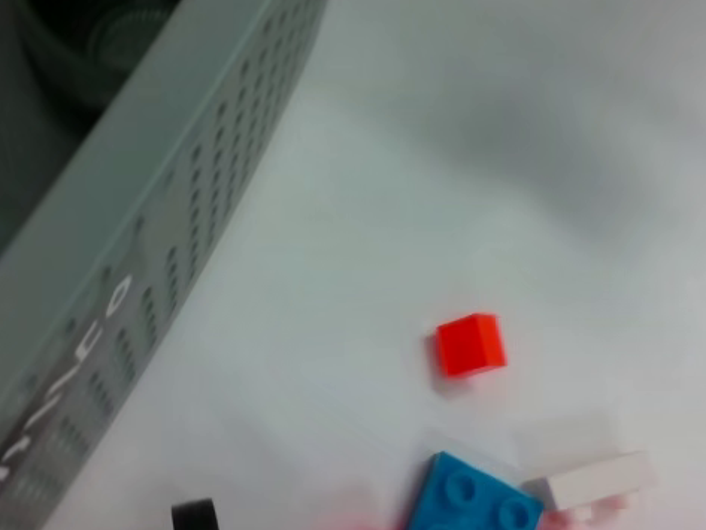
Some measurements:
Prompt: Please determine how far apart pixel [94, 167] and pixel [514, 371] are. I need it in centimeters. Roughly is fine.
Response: 19 cm

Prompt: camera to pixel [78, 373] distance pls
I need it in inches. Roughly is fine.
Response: 6 in

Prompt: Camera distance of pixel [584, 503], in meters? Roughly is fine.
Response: 0.25 m

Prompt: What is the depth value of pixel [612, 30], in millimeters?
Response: 326 mm

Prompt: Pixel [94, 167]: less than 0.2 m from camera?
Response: Yes

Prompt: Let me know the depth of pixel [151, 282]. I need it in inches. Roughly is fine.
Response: 7 in

